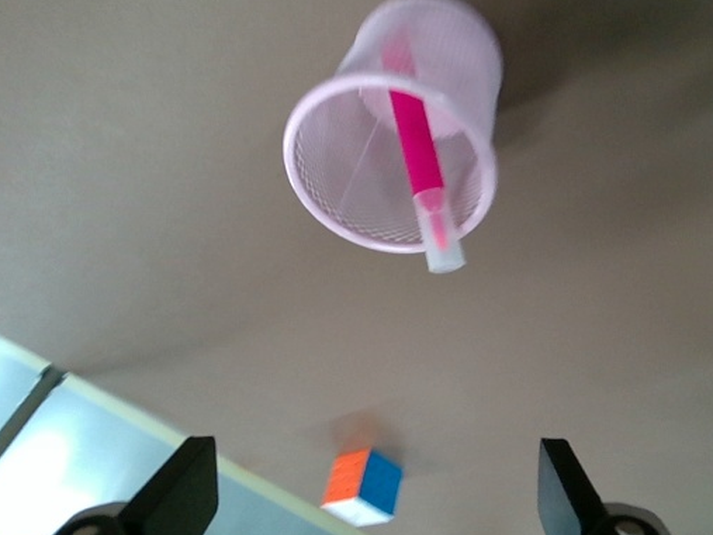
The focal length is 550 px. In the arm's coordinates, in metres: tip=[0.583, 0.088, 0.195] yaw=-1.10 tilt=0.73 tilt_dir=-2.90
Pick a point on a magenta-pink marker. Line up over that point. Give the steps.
Magenta-pink marker: pixel (418, 168)
Going straight down, the gripper lands at: (437, 210)
Gap right in the picture: about -0.011 m
Gap up in the picture: about 0.011 m
Picture right, in the arm's axes = (cos(yaw), sin(yaw)) = (cos(-1.10), sin(-1.10)) = (0.454, -0.891)
Picture up, in the arm's axes = (-sin(yaw), cos(yaw)) = (0.891, 0.454)
Move = gap right * picture right + gap up * picture up = -0.011 * (0.454, -0.891) + 0.011 * (0.891, 0.454) = (0.005, 0.015) m
Target = tip + move = (0.583, 0.088) + (0.005, 0.015) = (0.588, 0.103) m
Length of the move = sqrt(0.005^2 + 0.015^2) = 0.016 m
Lined up to begin with (within 0.02 m)? 0.016 < 0.02, so yes
